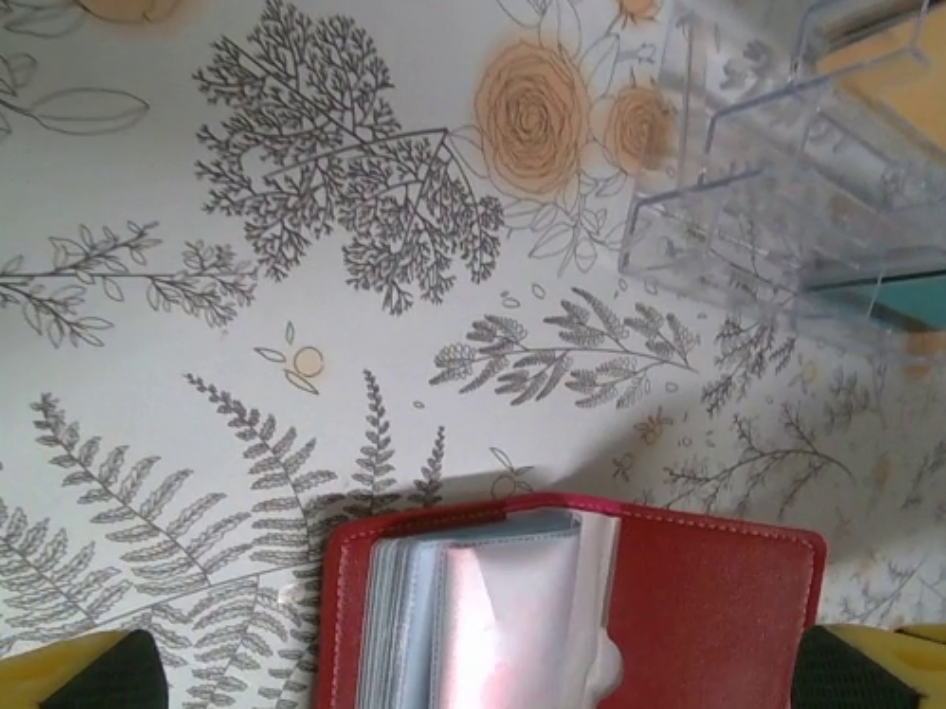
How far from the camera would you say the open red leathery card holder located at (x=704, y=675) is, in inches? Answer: Around 8.6 in
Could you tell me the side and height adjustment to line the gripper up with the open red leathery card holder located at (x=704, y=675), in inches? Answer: 2.7 in to the right and 4.0 in down
